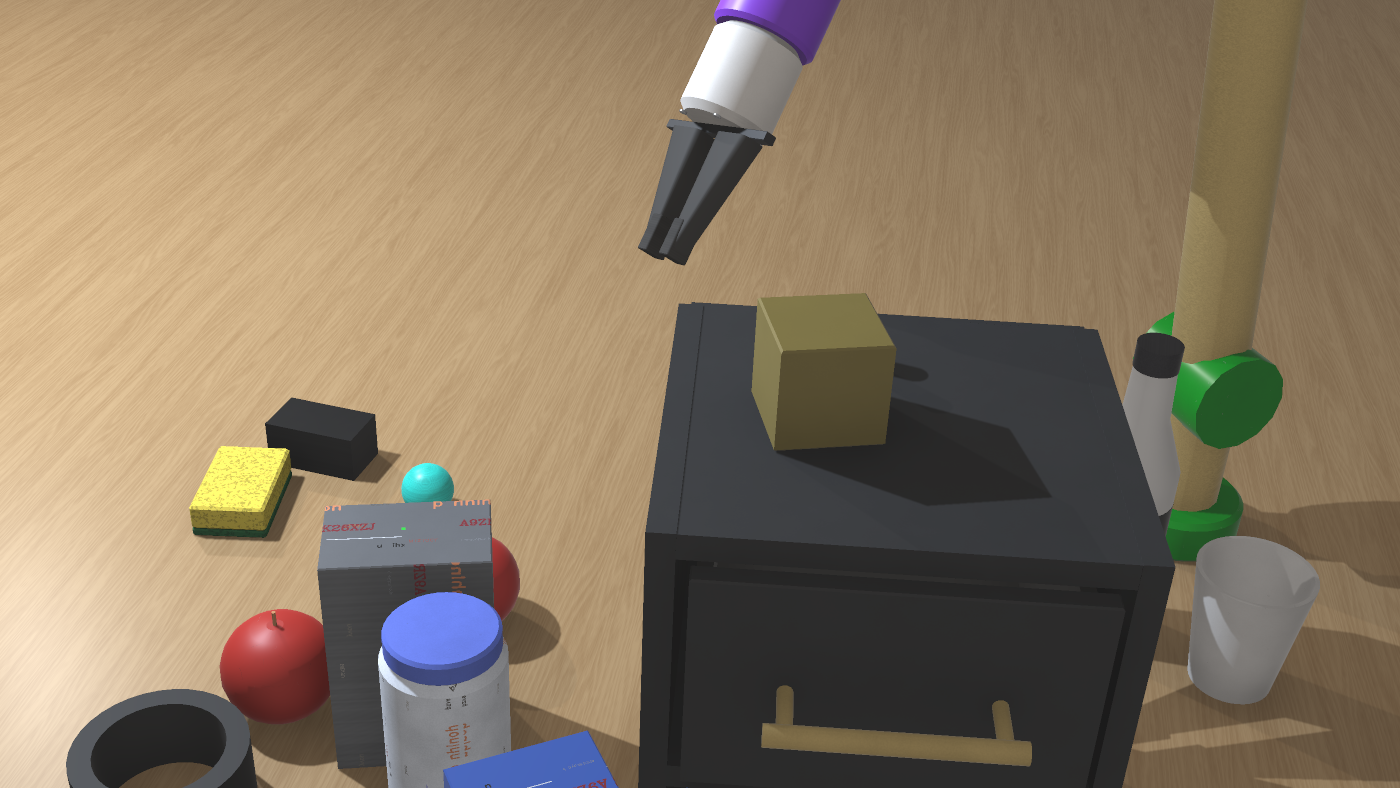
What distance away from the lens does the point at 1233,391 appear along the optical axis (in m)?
1.138

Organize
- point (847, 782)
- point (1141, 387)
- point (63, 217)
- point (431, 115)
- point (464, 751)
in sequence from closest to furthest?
point (847, 782) < point (464, 751) < point (1141, 387) < point (63, 217) < point (431, 115)

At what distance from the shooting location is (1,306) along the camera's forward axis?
1.479m

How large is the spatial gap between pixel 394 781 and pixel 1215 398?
62.6 cm

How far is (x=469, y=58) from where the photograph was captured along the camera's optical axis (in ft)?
6.912

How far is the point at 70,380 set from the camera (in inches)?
53.99

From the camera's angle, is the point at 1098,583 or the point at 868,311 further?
the point at 868,311

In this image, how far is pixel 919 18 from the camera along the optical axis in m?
2.331

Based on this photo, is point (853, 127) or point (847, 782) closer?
point (847, 782)

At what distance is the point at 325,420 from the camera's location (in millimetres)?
1263

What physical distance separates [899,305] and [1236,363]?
0.468 metres

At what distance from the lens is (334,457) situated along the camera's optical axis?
1.252 m

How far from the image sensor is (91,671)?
1.057 m

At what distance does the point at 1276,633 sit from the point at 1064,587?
31.3 cm

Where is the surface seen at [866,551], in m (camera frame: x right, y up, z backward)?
(0.075, -0.071, -0.714)

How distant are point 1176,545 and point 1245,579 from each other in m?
0.108

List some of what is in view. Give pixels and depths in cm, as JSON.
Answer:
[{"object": "ball", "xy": [427, 484], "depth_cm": 119.9}]

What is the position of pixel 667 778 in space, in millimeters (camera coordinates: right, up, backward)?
(-16, -191, -792)
